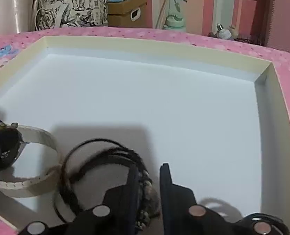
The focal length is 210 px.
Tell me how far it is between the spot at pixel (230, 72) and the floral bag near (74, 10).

About 21.9 inches.

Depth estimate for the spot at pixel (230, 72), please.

About 9.6 inches.

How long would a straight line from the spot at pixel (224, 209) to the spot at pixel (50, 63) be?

About 11.5 inches.

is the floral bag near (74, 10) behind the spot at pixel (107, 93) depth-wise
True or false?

True.

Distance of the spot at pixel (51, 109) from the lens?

About 8.7 inches.

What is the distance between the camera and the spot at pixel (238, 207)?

About 5.3 inches.

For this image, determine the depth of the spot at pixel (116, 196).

About 3.8 inches.

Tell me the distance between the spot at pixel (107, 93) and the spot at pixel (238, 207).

About 6.9 inches.

